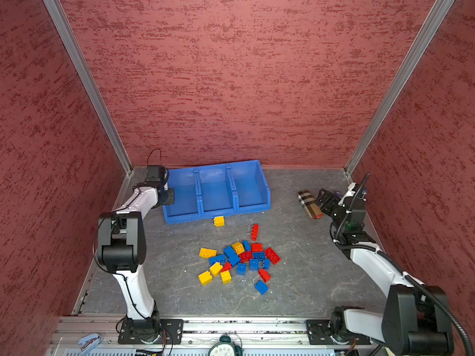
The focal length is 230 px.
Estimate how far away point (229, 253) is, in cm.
90.9
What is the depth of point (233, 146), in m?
1.17
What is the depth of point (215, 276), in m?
0.88
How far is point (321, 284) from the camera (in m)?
0.86
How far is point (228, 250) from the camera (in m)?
0.92
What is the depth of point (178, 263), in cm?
91.1
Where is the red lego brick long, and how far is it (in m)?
(270, 253), 0.921 m
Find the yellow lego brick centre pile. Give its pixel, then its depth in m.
(238, 246), 0.921 m
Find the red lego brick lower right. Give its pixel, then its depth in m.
(264, 274), 0.864 m
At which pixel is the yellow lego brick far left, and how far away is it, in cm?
(206, 253), 92.5 cm
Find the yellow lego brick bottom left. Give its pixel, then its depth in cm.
(205, 278), 85.2 cm
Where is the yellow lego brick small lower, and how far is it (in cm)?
(226, 278), 83.9 cm
